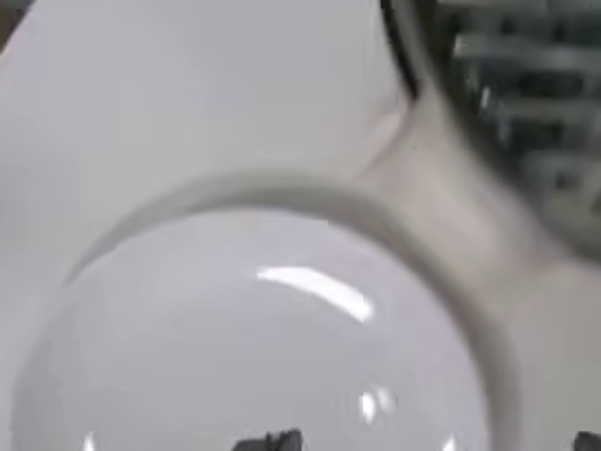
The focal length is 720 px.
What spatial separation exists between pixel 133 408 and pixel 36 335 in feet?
0.253

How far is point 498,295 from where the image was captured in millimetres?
474

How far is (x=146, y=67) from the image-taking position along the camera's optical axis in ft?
1.598

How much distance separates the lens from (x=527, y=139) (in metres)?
0.325

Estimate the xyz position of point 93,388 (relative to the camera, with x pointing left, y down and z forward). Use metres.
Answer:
(0.134, 0.108, 0.493)

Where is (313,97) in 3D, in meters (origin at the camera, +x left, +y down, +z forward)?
(-0.011, -0.082, 0.478)

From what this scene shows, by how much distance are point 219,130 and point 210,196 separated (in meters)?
0.043

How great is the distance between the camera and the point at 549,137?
1.063ft

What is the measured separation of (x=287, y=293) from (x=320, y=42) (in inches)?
6.43

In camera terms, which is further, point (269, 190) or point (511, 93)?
point (269, 190)

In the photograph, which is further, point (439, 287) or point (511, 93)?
point (439, 287)

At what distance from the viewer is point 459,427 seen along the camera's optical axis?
0.470m

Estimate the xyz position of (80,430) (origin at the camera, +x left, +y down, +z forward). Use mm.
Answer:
(144, 137, 497)

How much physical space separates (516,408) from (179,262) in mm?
247

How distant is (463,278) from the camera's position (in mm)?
475

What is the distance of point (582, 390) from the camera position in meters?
0.472

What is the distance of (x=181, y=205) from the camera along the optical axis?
49.1cm

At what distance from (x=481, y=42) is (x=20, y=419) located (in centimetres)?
37.3

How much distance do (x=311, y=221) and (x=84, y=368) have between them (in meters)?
0.179

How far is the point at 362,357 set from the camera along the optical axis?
47.8cm
